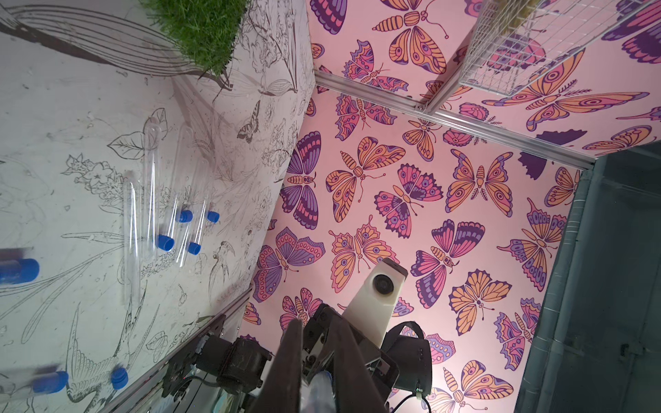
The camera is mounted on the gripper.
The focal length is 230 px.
**Question:** Estimate, in the real 3D scene, the distance from the spot at pixel (451, 313) to the spot at pixel (180, 105).
**Answer:** approx 90.7 cm

**Question:** From the camera's point of view, is the spot at pixel (149, 389) more than 90 cm away?
**Answer:** No

**Question:** From where this photo was taken, how far away is the spot at pixel (180, 105)?
**Answer:** It's 26.2 cm away.

**Question:** What is the distance between the spot at pixel (190, 184) and the spot at pixel (149, 389), measured point to point?
**Answer:** Just about 33.0 cm.

**Question:** Compare the depth of the spot at pixel (451, 313) and the spot at pixel (102, 361). Which is farther?
**Answer:** The spot at pixel (451, 313) is further away.

